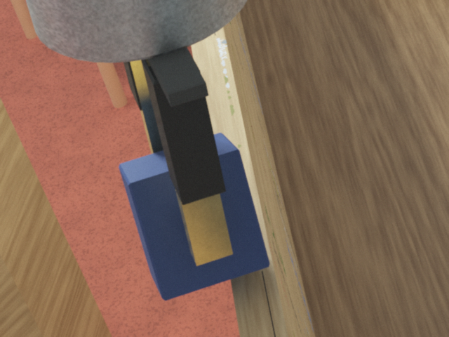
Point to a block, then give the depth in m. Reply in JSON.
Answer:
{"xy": [170, 229], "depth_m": 0.508}

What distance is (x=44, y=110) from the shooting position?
2390mm

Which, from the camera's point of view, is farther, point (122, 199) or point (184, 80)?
point (122, 199)

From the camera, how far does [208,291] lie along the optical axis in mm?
1903

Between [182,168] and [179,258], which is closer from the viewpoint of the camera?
[182,168]

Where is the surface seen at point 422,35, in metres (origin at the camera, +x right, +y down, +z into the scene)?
(0.167, -0.112, 1.033)

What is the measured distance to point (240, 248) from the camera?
51.6 cm

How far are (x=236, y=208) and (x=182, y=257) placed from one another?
30 millimetres

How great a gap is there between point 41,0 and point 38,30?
0.020m

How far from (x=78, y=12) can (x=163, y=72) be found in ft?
0.117

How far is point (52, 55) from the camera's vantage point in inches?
99.80

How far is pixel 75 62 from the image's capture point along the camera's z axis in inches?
98.08

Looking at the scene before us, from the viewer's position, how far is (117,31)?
424 mm

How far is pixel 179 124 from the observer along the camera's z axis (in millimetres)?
444

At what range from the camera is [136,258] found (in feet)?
6.567

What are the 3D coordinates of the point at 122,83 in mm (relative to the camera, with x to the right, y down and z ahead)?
(-200, -167, 2393)

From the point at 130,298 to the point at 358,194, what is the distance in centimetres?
107.4

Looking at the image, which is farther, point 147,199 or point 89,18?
point 147,199
